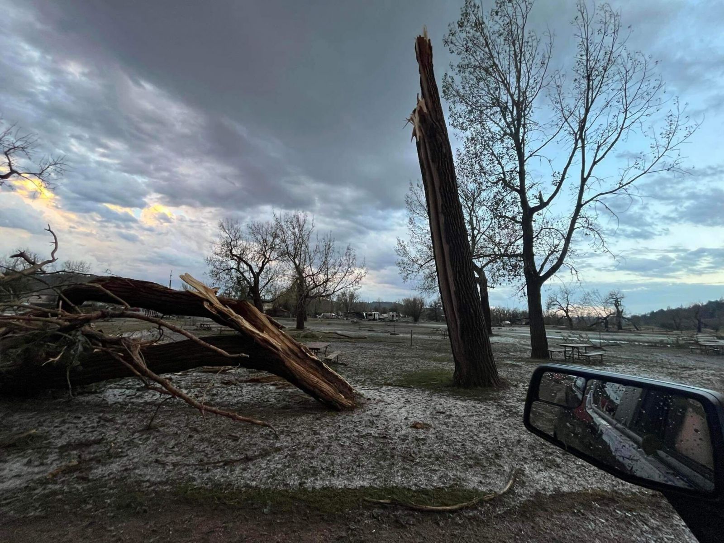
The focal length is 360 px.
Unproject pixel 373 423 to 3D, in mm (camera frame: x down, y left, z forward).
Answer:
(2023, -147, 4797)

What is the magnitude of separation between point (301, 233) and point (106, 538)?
2635cm

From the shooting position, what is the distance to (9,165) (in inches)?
597

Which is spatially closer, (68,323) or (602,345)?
(68,323)

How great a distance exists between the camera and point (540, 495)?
124 inches

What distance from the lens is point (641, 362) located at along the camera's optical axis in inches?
497

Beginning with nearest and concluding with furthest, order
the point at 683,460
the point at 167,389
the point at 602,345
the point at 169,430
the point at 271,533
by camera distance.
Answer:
1. the point at 683,460
2. the point at 271,533
3. the point at 167,389
4. the point at 169,430
5. the point at 602,345

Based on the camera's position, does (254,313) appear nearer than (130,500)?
No

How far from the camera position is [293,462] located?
3635mm

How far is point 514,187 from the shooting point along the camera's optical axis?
43.3ft

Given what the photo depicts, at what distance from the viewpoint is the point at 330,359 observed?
10023mm

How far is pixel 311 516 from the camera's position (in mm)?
2756

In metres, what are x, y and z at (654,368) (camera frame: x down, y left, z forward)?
(2.99, -9.03, 11.14)

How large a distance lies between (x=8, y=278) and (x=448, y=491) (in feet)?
17.7

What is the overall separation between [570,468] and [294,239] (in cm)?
2578

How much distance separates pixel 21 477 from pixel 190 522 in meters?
2.04

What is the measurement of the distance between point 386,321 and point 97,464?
65.0 m

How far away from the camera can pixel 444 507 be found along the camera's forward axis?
287 centimetres

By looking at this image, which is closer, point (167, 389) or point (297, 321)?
point (167, 389)

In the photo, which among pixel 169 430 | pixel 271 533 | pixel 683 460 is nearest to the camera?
pixel 683 460

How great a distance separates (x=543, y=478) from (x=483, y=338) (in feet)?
11.9

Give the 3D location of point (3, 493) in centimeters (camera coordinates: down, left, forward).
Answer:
(187, 302, 305)

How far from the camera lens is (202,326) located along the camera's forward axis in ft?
77.5
